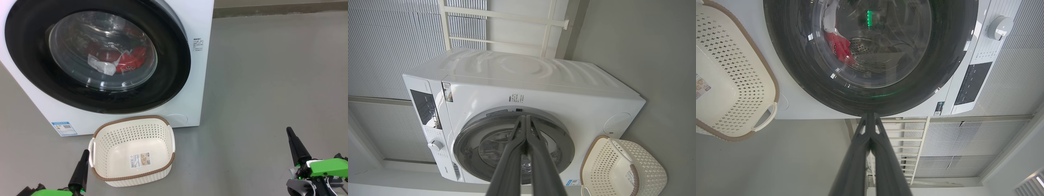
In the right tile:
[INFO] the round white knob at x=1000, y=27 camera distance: 312 mm.
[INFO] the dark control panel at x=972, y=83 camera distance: 419 mm.
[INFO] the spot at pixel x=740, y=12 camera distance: 314 mm.
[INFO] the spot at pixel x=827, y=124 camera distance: 1164 mm.
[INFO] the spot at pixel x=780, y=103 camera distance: 499 mm.
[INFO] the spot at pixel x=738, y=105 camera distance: 408 mm.
